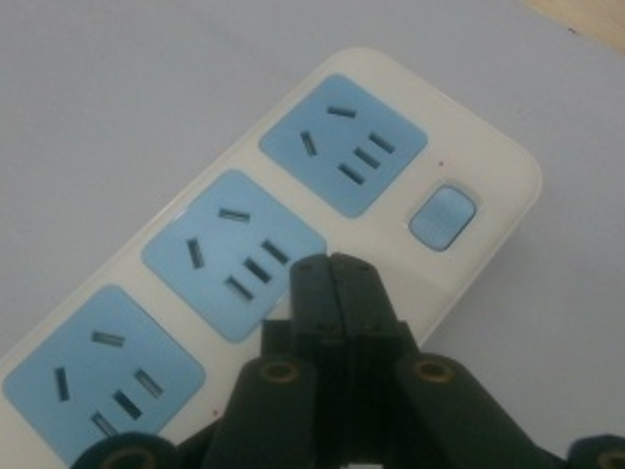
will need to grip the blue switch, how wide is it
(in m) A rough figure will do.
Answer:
0.01
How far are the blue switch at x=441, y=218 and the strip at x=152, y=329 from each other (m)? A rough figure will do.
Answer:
0.08
